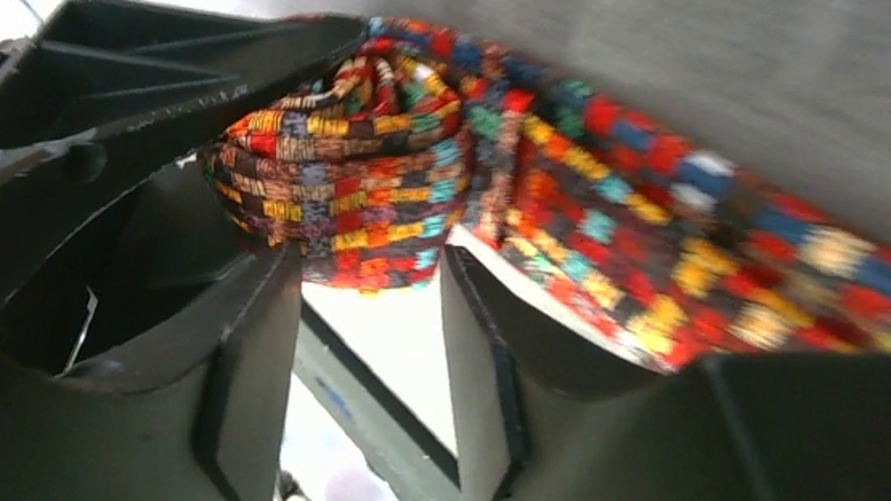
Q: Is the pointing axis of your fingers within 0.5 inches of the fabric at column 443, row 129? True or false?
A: False
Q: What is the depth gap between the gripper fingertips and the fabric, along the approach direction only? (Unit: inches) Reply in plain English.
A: Ignoring sideways offset, the fabric is ahead of the fingertips along the gripper's axis by 0.7 inches.
